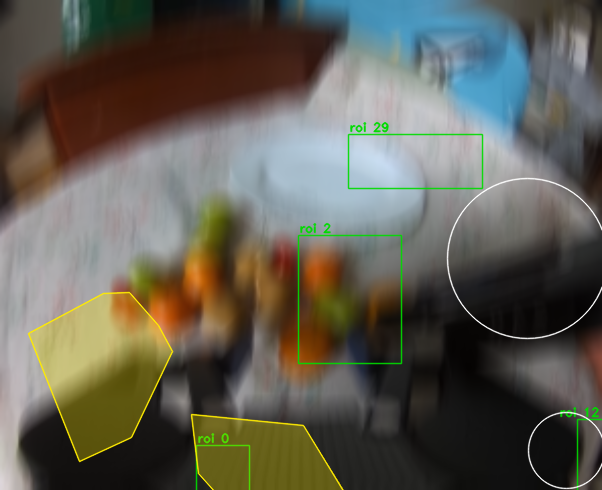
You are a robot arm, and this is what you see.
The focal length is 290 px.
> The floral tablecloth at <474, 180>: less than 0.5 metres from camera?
Yes.
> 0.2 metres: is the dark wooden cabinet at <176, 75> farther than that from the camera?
Yes.
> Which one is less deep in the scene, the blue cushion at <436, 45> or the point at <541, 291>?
For the blue cushion at <436, 45> versus the point at <541, 291>, closer to the camera is the point at <541, 291>.
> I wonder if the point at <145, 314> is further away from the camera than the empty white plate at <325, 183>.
No.
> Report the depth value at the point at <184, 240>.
From the lens, the point at <184, 240> is about 0.233 metres away.
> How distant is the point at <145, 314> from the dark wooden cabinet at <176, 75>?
Between the dark wooden cabinet at <176, 75> and the point at <145, 314>, the distance is 0.311 metres.
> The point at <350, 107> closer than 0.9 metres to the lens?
Yes.
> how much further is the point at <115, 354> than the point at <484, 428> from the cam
Depth-wise, the point at <115, 354> exceeds the point at <484, 428> by 0.112 metres.
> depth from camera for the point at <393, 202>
The point at <393, 202> has a depth from the camera of 0.277 metres.
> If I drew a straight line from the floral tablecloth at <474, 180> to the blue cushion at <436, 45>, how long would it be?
In the real scene, the floral tablecloth at <474, 180> and the blue cushion at <436, 45> are separated by 0.191 metres, point to point.
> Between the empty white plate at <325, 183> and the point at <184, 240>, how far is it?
The vector from the point at <184, 240> to the empty white plate at <325, 183> has a length of 0.154 metres.
